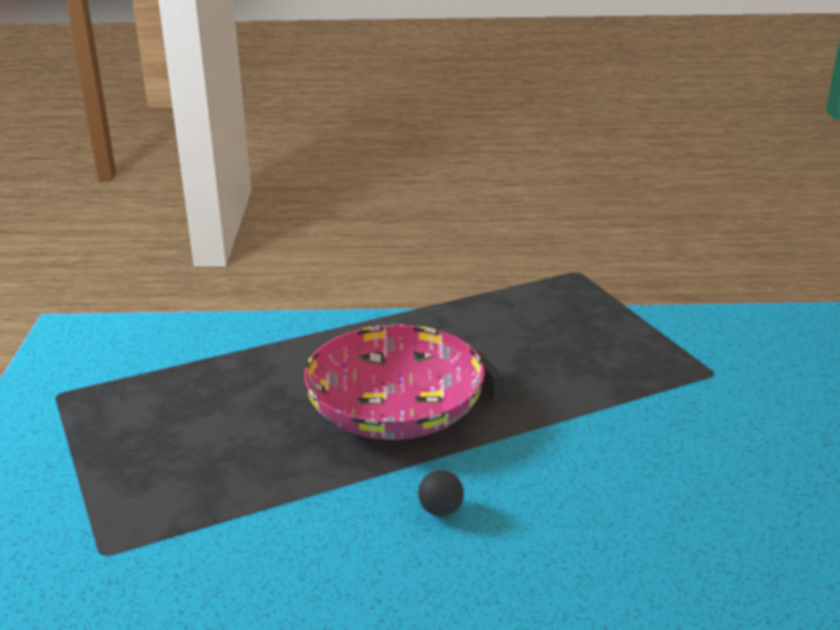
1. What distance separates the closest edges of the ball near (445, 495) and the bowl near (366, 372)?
5.7 cm
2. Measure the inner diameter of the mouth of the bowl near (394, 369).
17.1 cm
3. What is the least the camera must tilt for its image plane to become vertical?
29°
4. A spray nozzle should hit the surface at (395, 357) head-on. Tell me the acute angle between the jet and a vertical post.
39°
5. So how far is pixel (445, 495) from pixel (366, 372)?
23.9 cm
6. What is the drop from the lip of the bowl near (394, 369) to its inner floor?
4.4 cm
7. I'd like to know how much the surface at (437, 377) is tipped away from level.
30°
